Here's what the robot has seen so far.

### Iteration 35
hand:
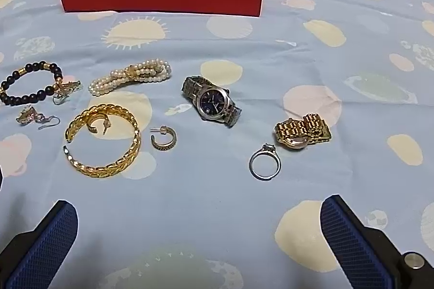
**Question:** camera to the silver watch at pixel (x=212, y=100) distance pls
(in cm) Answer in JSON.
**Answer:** {"answer_cm": 21.2}


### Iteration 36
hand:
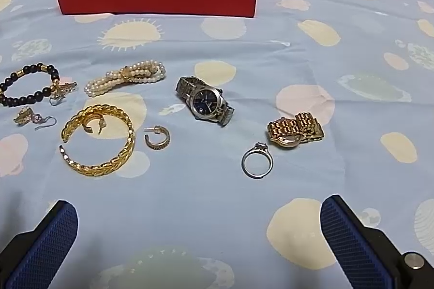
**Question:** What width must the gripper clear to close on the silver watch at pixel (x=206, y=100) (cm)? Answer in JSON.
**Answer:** {"answer_cm": 2.6}

